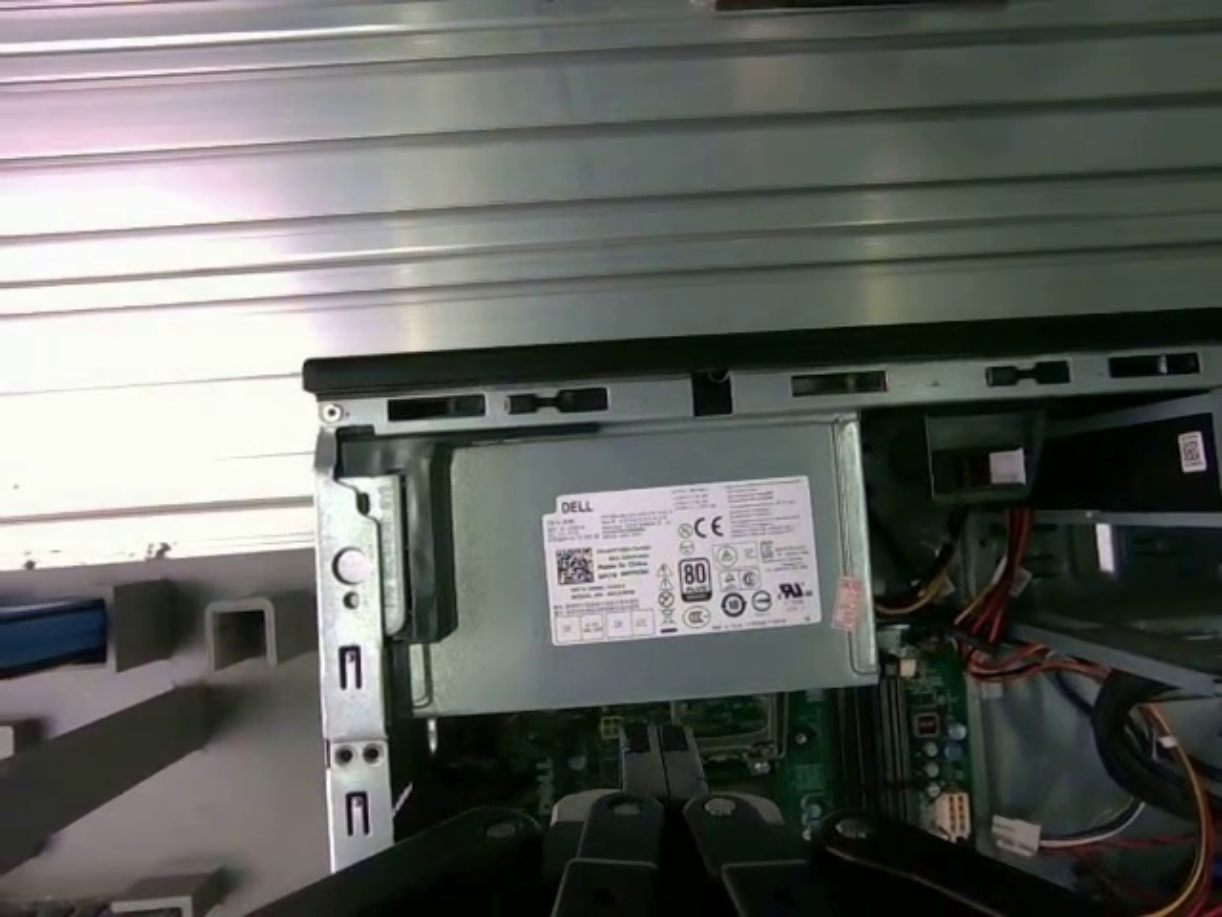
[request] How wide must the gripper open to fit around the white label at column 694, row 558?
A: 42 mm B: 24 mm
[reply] A
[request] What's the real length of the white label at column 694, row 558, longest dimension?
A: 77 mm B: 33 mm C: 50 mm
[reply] A
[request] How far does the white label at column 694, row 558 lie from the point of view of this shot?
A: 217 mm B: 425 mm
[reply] A
